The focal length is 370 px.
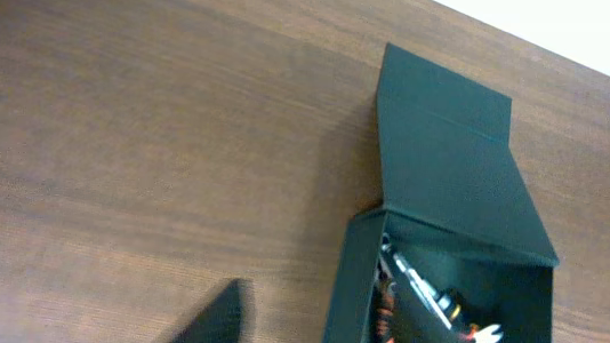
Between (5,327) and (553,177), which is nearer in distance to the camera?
(5,327)

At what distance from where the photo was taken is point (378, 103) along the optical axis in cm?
44.1

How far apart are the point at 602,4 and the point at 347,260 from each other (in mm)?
503

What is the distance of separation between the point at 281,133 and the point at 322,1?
194 mm

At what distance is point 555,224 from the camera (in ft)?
1.579

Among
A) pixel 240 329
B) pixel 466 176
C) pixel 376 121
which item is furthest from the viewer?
pixel 376 121

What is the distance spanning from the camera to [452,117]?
482mm

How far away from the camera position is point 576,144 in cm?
53.3

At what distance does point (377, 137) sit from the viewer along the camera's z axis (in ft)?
1.449

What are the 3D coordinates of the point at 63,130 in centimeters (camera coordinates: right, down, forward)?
(-22.5, -3.8, 35.2)

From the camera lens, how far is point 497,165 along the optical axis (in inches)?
17.74

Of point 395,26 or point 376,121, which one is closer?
point 376,121

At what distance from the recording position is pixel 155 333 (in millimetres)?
329

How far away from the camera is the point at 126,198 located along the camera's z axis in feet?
1.152

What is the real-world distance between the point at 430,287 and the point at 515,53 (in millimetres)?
393

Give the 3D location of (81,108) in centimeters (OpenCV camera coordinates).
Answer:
(-21.4, -6.1, 36.1)

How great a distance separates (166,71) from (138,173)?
4.44 inches

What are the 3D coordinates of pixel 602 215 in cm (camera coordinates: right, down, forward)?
(42.6, 6.3, 51.0)

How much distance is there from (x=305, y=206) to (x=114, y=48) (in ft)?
0.839

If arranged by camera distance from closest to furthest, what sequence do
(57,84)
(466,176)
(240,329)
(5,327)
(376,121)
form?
(240,329)
(5,327)
(57,84)
(466,176)
(376,121)

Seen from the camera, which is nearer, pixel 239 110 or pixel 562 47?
pixel 239 110

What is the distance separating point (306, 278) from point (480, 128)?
30.9cm

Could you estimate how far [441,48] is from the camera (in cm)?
51.0
